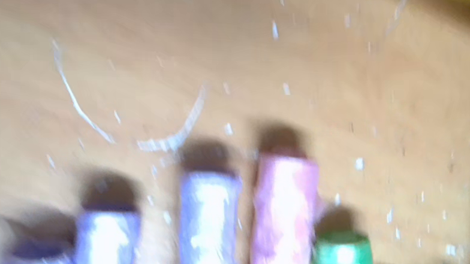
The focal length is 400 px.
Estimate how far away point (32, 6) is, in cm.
24.7
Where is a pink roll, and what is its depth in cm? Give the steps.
Pixel: (286, 175)
Opposite edges: (252, 241), (312, 247)
Size in pixels = sqrt((312 - 252)^2 + (247 - 241)^2) = 60 px
Physical size ≈ 3.8 cm
Distance = focal length * physical size / size in pixels = 400 * 3.8 / 60 = 25.3 cm
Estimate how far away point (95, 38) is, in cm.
25.4
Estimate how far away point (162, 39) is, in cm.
26.2
